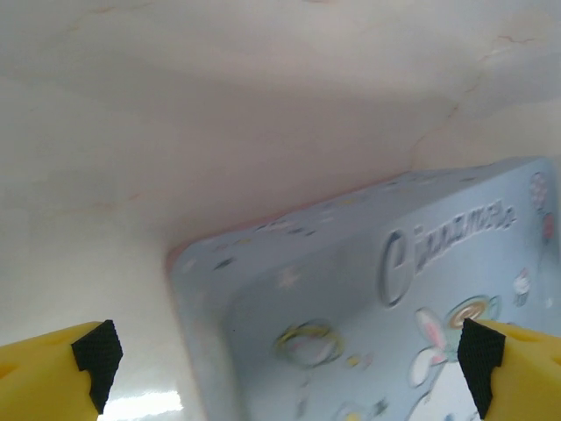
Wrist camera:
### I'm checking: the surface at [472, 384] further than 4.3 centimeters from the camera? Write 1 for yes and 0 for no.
1

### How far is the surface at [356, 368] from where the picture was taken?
Approximately 10.2 centimeters

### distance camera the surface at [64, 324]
Approximately 12.7 centimeters

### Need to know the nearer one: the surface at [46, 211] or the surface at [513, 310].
The surface at [46, 211]

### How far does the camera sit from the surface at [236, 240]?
Approximately 14.0 centimeters

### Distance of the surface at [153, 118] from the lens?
Approximately 14.1 centimeters

